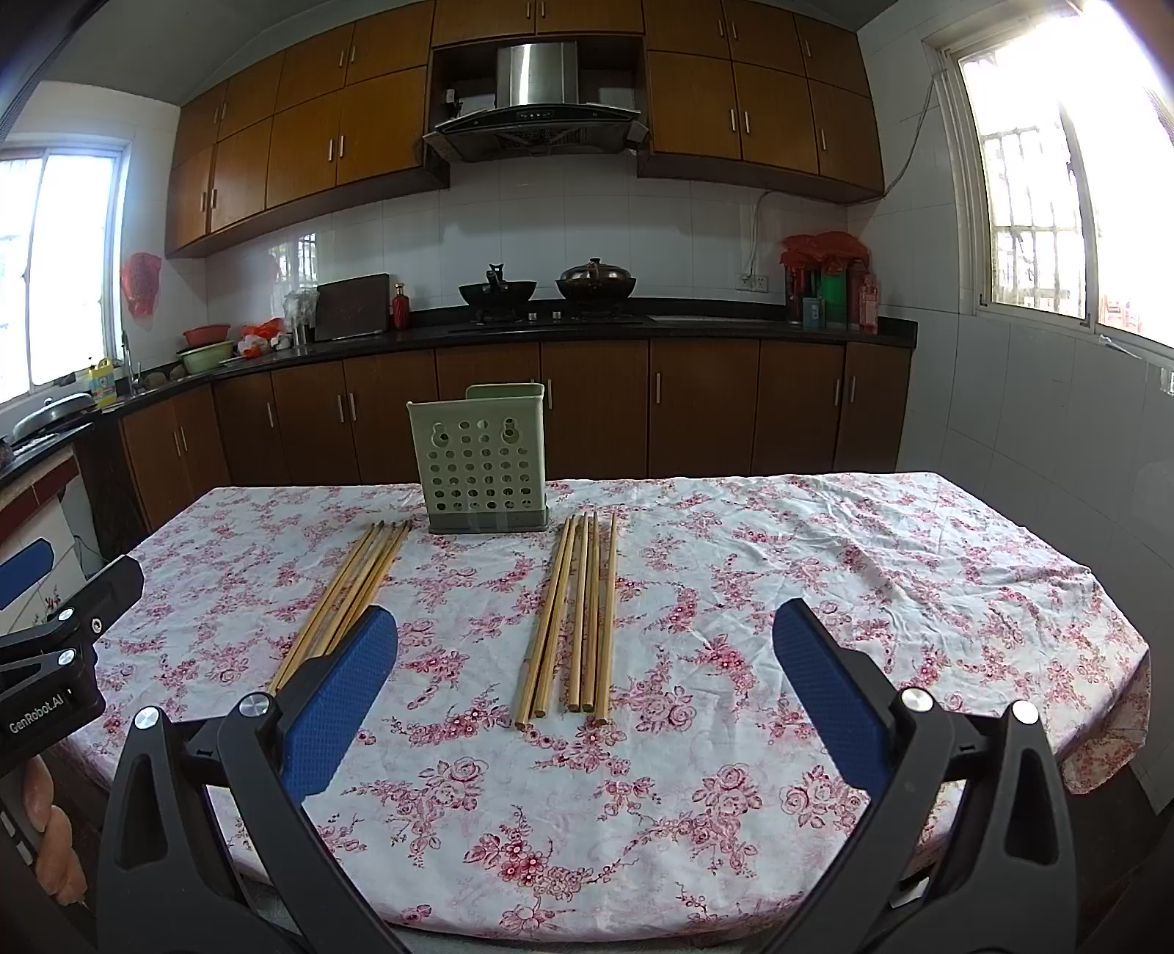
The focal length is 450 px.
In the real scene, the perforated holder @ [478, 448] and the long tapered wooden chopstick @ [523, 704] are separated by 253 millimeters, point to point.
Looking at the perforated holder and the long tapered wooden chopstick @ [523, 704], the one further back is the perforated holder.
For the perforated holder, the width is 129 millimeters.
